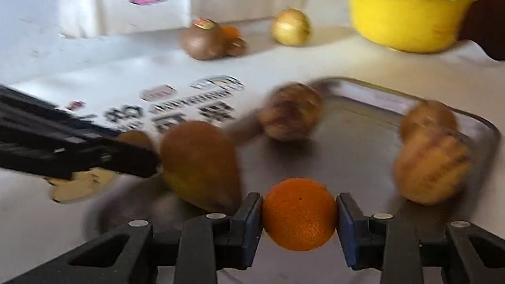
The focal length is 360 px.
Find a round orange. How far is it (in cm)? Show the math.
Pixel: (299, 214)
Edges: (299, 177), (299, 251)
Size in pixels = 251 - 177 = 74 px
True size ≈ 2.8 cm
Depth = focal length · true size / size in pixels = 360 · 2.8 / 74 = 13.6 cm
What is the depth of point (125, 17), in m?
0.424
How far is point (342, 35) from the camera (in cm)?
55.5
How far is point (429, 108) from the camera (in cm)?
26.2
